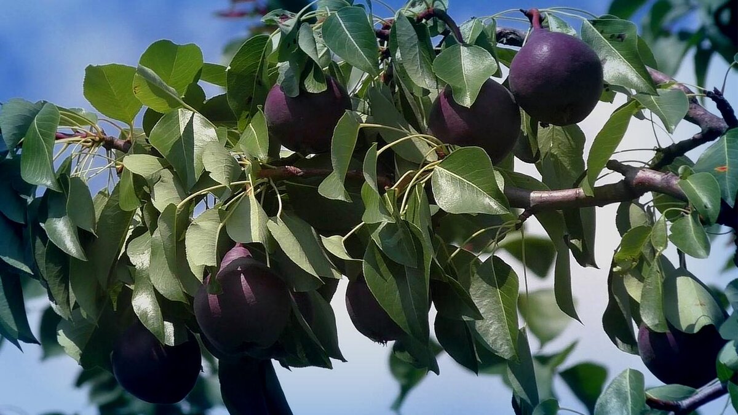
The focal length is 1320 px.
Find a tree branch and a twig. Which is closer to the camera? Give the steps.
Tree branch: pixel (601, 193), depth: about 90.9 cm
Twig: pixel (689, 401), depth: about 82.2 cm
Depths: 82.2 < 90.9
Answer: twig
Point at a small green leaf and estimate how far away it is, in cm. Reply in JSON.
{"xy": [497, 307], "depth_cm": 90.7}
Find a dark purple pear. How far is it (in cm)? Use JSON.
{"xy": [555, 75], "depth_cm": 89.0}
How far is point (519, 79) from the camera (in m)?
0.911
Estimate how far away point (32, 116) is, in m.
0.992
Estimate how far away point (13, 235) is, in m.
0.993
